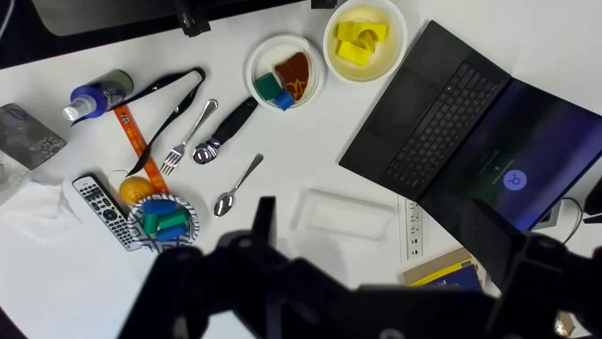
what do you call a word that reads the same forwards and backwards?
it's called a palindrome.
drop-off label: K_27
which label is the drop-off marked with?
K_27
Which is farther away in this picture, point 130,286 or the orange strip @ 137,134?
point 130,286
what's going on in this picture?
it's a view down onto a white table with an open laptop, some bowls holding colourful items, a few utensils, a remote and other odds and ends, with dark gripper parts along the bottom.
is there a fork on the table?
yes, there's a metal fork lying on the table.
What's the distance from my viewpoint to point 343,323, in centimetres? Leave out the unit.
7.3
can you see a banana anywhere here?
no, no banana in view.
